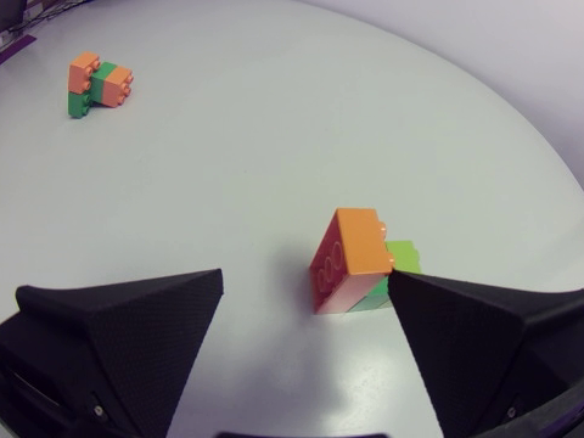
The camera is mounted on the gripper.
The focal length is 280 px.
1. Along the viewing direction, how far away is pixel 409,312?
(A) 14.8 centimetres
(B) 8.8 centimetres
B
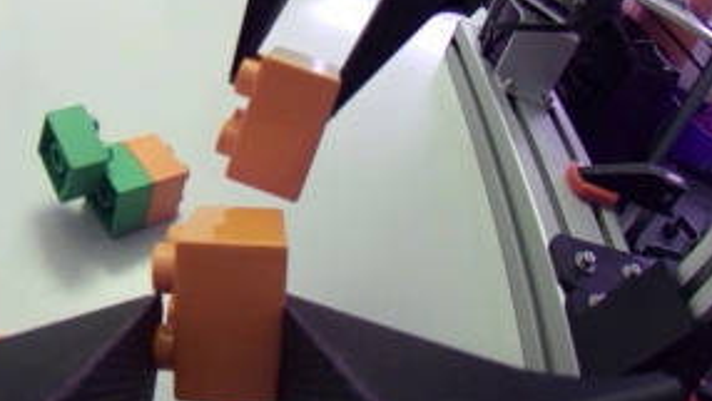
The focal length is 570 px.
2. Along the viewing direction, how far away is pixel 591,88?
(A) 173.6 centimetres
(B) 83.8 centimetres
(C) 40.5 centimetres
A
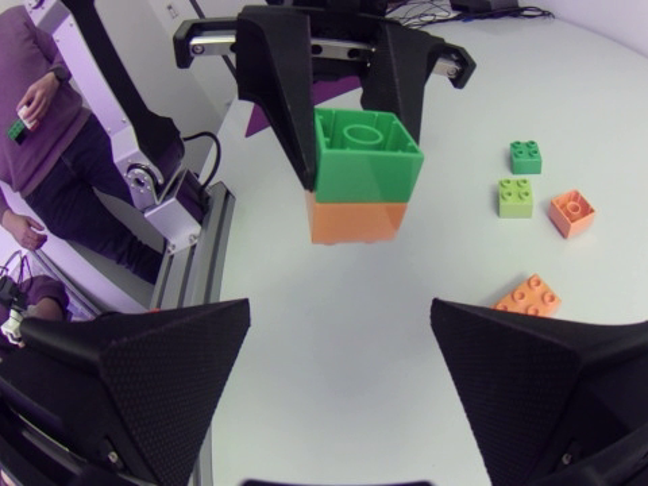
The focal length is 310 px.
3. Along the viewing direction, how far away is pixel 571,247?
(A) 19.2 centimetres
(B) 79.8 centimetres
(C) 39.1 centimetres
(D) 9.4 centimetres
A
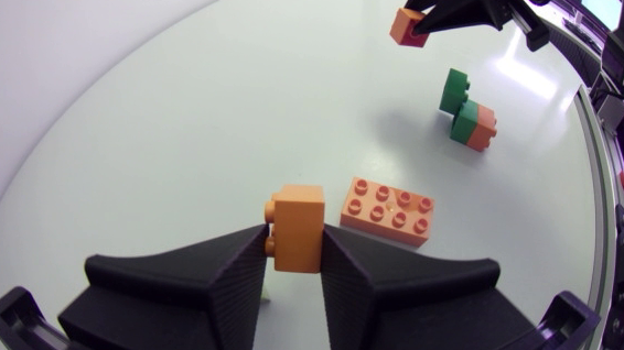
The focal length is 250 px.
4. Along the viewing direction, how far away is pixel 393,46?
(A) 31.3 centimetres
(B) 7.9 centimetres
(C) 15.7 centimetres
A
